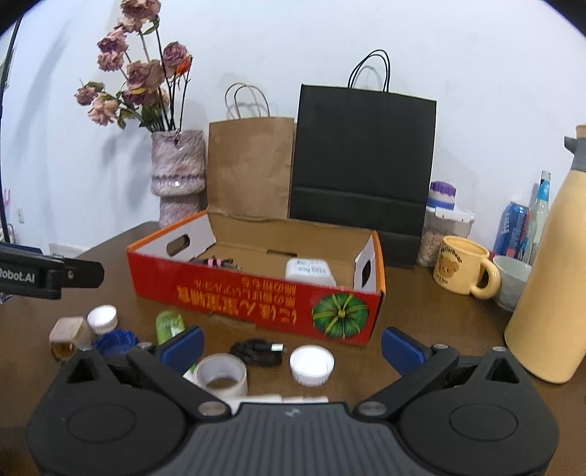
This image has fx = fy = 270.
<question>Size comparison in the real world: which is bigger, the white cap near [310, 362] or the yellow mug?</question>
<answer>the yellow mug</answer>
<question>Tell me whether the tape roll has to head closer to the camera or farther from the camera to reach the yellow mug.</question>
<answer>farther</answer>
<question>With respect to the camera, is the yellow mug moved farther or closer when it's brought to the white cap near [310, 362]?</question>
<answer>closer</answer>
